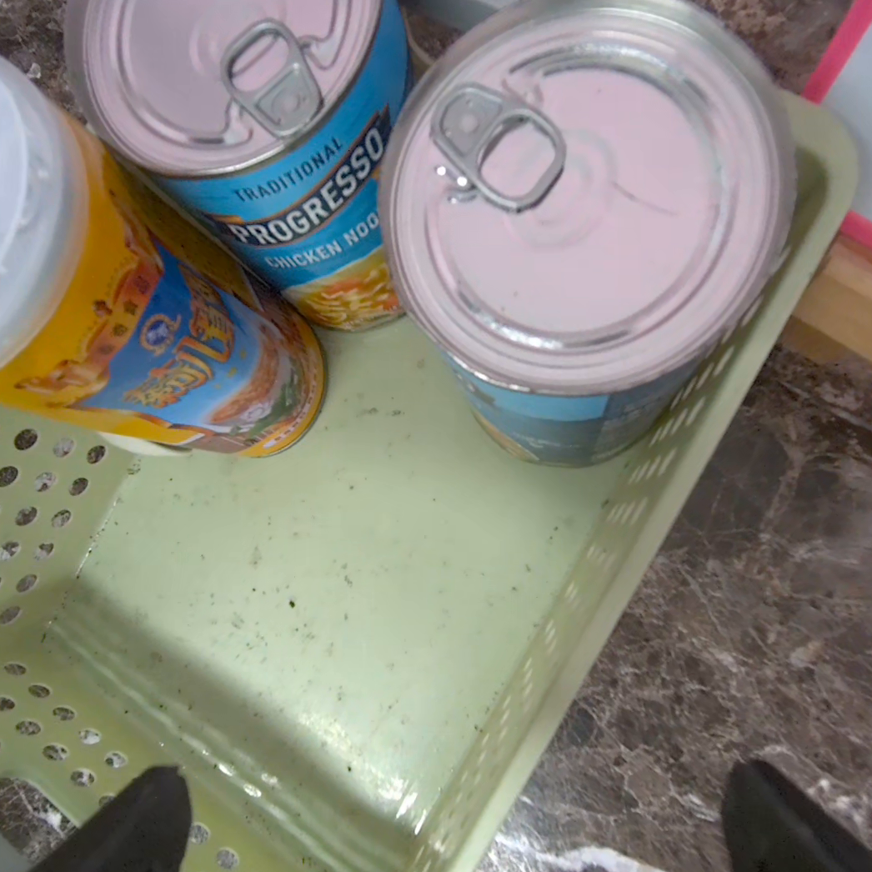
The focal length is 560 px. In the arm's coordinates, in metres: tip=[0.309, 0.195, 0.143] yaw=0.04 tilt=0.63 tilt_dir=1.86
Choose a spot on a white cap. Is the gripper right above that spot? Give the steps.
White cap: at (44, 281)
Spot straight below the gripper: (508, 668)
Offset right in the picture: about -0.082 m
Offset up in the picture: about 0.088 m
Picture right, in the arm's axes = (cos(yaw), sin(yaw)) = (cos(0.04), sin(0.04)) = (0.999, 0.040)
Picture up, in the arm's axes = (-sin(yaw), cos(yaw)) = (-0.040, 0.999)
Move = offset right * picture right + offset up * picture up = -0.082 * (0.999, 0.040) + 0.088 * (-0.040, 0.999) = (-0.085, 0.085) m
Goal = tip + move = (0.309, 0.195) + (-0.085, 0.085) = (0.224, 0.280) m
Length of the move = sqrt((-0.085)^2 + 0.085^2) = 0.120 m
Lined up (within 0.02 m)? 0.120 >= 0.02, so no
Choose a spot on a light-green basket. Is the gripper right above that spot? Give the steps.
Light-green basket: at (332, 585)
Spot straight below the gripper: (508, 668)
Offset right in the picture: about -0.075 m
Offset up in the picture: about 0.029 m
Picture right, in the arm's axes = (cos(yaw), sin(yaw)) = (cos(0.04), sin(0.04)) = (0.999, 0.040)
Picture up, in the arm's axes = (-sin(yaw), cos(yaw)) = (-0.040, 0.999)
Move = offset right * picture right + offset up * picture up = -0.075 * (0.999, 0.040) + 0.029 * (-0.040, 0.999) = (-0.076, 0.026) m
Goal = tip + move = (0.309, 0.195) + (-0.076, 0.026) = (0.233, 0.221) m
Length of the move = sqrt((-0.076)^2 + 0.026^2) = 0.080 m
Lined up (within 0.02 m)? 0.080 >= 0.02, so no
